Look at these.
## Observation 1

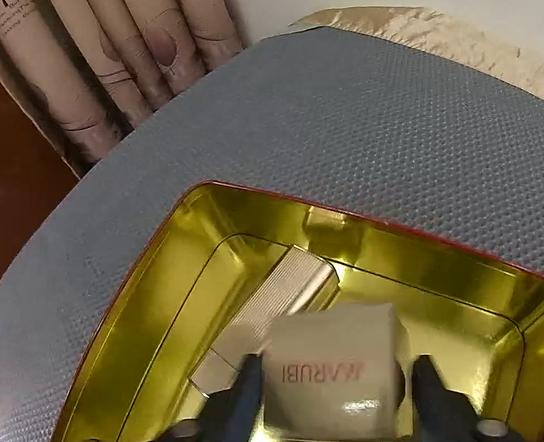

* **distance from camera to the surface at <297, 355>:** 105 millimeters.
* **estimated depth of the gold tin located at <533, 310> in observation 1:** 106 millimeters.
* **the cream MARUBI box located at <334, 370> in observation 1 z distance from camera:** 98 millimeters.
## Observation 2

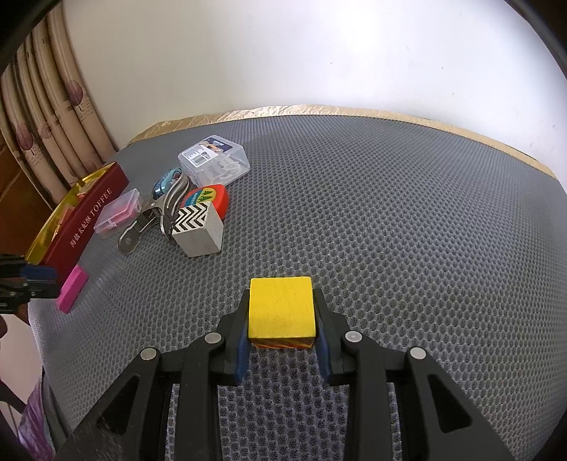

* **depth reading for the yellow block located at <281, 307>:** 97 millimeters.
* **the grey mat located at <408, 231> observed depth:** 152 millimeters.
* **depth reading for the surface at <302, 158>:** 241 millimeters.
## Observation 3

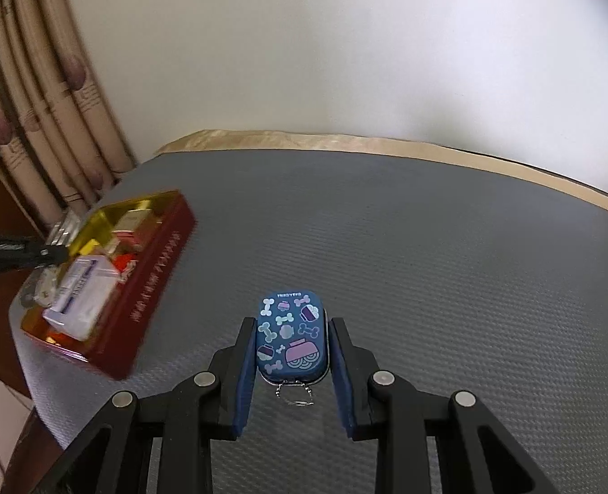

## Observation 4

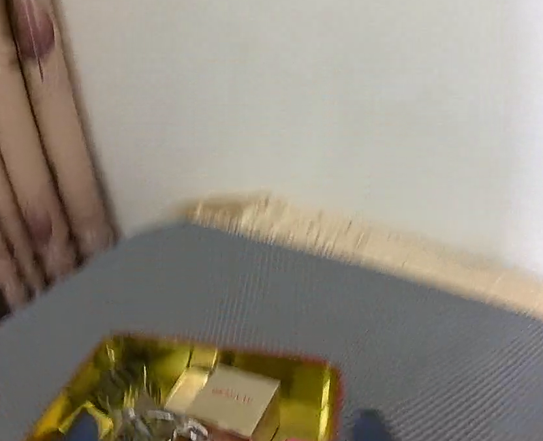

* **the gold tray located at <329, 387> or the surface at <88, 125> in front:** The gold tray located at <329, 387>.
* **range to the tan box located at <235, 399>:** 226 millimeters.
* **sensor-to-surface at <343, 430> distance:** 251 millimeters.
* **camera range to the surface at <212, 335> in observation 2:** 77 millimeters.
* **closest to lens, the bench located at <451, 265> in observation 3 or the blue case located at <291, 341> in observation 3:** The blue case.
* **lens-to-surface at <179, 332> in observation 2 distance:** 136 millimeters.
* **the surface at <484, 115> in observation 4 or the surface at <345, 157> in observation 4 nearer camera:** The surface at <484, 115> in observation 4.
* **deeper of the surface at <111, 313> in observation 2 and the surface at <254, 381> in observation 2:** The surface at <111, 313> in observation 2.
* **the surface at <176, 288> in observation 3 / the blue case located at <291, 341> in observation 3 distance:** 224 millimeters.
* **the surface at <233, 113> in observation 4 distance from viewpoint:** 546 millimeters.
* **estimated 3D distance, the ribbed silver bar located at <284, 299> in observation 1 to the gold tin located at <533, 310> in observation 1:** 112 millimeters.
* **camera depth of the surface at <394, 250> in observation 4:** 460 millimeters.
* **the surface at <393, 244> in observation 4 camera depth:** 468 millimeters.
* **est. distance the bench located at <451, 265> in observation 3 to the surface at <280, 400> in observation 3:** 194 millimeters.
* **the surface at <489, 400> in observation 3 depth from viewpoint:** 147 millimeters.
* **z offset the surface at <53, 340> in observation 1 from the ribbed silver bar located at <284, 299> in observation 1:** 62 millimeters.
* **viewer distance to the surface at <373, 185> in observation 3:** 347 millimeters.
